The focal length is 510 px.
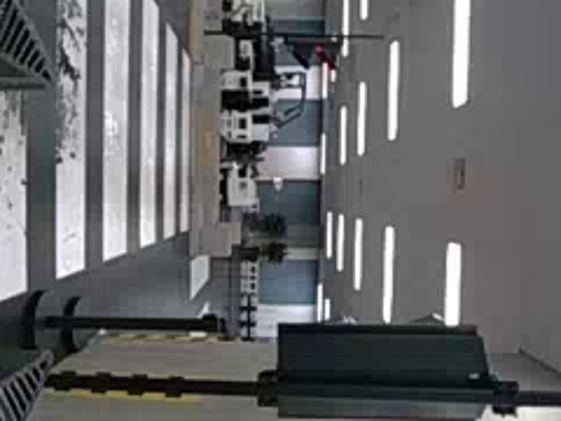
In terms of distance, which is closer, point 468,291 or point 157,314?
point 468,291

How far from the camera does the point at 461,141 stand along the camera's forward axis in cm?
447.0

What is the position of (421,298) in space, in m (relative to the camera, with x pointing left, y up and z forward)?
(-1.450, -0.916, 5.401)

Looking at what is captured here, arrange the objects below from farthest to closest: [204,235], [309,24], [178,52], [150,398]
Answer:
1. [309,24]
2. [204,235]
3. [178,52]
4. [150,398]

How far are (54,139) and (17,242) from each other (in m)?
0.645

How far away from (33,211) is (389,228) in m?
5.252

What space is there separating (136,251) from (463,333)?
9.841 feet

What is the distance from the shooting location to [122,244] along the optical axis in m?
3.758

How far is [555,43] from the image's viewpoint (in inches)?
119.87

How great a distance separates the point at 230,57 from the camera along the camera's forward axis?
701.7cm

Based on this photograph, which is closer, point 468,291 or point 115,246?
point 115,246

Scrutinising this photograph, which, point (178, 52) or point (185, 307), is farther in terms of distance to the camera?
point (185, 307)

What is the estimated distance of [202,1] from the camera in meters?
6.765

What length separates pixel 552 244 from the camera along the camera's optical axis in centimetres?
297.7

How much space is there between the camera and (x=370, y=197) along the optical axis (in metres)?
8.099

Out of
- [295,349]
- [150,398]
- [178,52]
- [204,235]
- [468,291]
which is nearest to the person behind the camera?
[295,349]

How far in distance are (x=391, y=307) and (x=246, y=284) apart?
7.272 meters

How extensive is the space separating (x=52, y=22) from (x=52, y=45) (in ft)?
0.363

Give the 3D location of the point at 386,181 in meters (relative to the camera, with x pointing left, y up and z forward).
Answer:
(-1.461, 0.406, 7.270)

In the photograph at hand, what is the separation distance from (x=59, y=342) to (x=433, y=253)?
11.899 ft

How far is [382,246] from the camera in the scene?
7200 millimetres

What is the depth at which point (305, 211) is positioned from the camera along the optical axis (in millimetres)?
13465

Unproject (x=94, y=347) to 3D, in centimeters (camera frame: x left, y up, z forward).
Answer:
(111.2, -81.8, 290.8)
